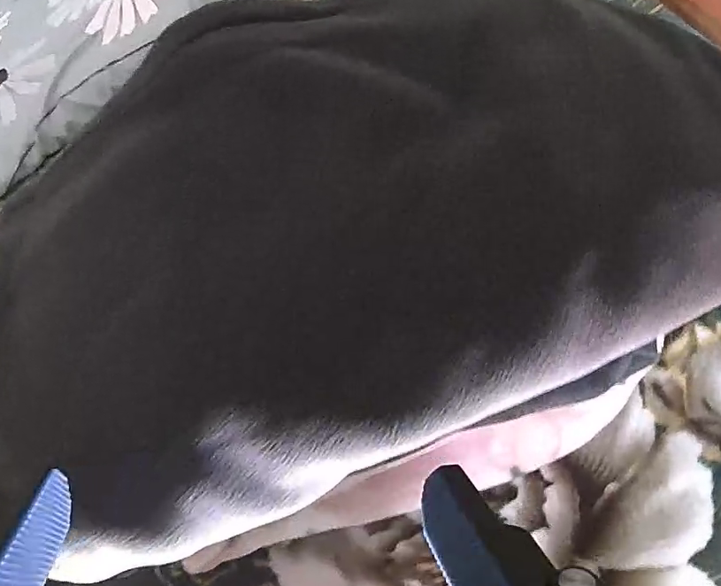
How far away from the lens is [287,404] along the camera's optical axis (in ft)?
0.549

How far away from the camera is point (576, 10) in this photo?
0.702 ft

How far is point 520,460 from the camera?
0.886 ft

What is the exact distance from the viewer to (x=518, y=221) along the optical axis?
0.173m

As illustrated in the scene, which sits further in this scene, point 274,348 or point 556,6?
point 556,6

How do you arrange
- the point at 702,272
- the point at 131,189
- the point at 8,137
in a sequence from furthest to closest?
the point at 8,137 → the point at 131,189 → the point at 702,272

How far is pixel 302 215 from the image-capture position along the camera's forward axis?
18.8 centimetres

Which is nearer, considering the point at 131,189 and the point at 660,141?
the point at 660,141

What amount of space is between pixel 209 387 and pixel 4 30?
888mm

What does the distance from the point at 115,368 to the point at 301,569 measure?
0.178 meters

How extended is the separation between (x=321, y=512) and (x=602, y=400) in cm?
16.1

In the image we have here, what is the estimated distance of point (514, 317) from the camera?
6.65 inches

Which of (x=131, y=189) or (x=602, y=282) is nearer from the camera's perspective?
(x=602, y=282)

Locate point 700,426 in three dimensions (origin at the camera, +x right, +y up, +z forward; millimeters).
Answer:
(203, -71, 265)

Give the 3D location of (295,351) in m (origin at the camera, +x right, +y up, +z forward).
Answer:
(-0.020, -0.019, 0.172)

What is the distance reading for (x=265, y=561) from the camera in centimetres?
29.1

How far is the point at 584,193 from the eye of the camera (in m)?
0.173

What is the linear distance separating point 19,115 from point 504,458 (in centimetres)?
57.9

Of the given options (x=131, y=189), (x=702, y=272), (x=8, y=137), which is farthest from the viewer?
(x=8, y=137)

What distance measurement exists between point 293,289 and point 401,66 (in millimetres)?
101

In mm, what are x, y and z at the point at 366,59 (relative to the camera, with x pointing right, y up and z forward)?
(6, 94, 207)

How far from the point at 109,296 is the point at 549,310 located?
16.3 centimetres

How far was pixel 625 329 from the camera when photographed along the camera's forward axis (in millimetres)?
172
